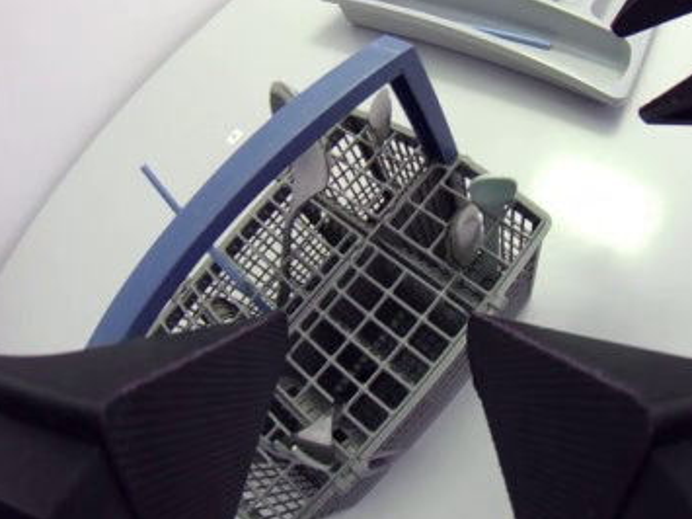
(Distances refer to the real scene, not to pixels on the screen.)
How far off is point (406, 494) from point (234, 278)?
0.630 feet

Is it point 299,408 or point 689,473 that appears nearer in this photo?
point 689,473

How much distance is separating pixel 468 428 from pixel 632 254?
7.06 inches

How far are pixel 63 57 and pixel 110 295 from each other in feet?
1.163

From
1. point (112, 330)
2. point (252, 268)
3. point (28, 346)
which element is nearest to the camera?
point (112, 330)

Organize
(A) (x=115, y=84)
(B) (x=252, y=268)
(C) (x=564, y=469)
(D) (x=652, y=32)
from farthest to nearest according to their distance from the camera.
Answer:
(A) (x=115, y=84)
(D) (x=652, y=32)
(B) (x=252, y=268)
(C) (x=564, y=469)

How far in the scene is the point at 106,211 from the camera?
50.6 centimetres

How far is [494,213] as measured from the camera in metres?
0.206

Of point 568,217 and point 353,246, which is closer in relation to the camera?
point 353,246

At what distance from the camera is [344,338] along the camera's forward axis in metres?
0.219

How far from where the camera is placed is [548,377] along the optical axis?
0.066 m

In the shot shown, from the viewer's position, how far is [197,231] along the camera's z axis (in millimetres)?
140

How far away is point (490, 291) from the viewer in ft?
0.659

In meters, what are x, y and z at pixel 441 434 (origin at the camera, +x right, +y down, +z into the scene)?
(0.065, 0.125, 0.292)

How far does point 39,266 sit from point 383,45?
0.585m

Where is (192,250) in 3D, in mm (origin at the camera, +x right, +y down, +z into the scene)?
(-51, -2, 140)

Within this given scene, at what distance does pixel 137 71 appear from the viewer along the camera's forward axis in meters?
0.594

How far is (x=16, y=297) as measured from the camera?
518mm

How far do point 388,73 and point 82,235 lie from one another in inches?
19.89

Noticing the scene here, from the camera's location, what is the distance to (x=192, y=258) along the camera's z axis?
0.465 feet

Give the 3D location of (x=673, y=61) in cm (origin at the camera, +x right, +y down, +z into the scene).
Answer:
(33.6, -19.4, 32.8)

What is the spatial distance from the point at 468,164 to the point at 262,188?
0.126m

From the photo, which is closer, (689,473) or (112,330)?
(689,473)
